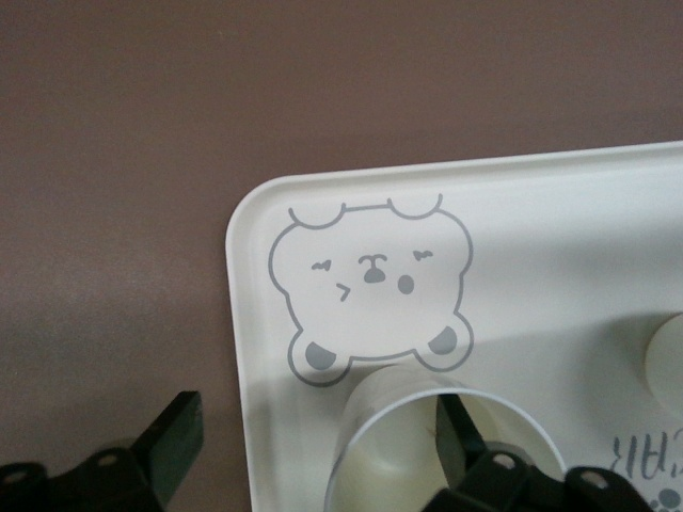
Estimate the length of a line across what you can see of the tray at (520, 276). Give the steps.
Real size ≈ 21.7 cm
Edge pixels: (234, 330), (659, 324)
Size in the image = sqrt((659 - 234)^2 + (330 - 324)^2) = 425 px
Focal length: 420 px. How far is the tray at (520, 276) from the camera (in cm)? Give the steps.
Distance from the camera = focal length * real size / size in the image = 420 * 21.7 / 425 = 21.4 cm
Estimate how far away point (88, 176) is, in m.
0.208
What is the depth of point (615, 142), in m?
0.220
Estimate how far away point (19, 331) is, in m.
0.203
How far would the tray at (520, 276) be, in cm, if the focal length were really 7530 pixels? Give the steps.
Distance from the camera = focal length * real size / size in the image = 7530 * 21.7 / 425 = 384.5 cm
